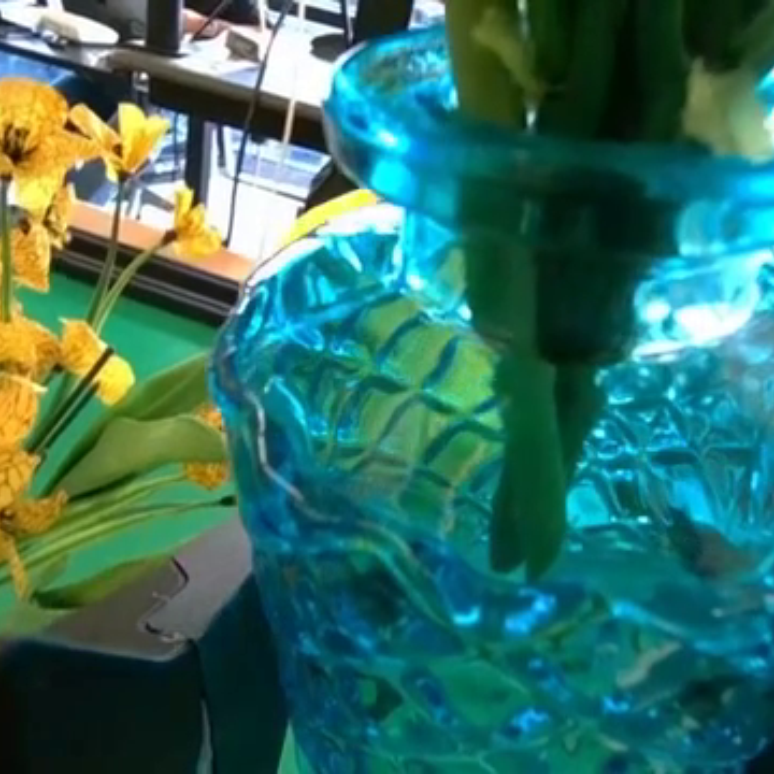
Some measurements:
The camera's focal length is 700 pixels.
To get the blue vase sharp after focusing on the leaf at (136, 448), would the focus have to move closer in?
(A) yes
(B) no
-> A
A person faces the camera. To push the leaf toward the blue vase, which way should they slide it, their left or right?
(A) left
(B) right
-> A
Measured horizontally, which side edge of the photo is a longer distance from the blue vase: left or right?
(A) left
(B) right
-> A
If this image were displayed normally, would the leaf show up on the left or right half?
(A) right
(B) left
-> B
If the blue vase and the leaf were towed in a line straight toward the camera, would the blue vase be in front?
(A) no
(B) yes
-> B
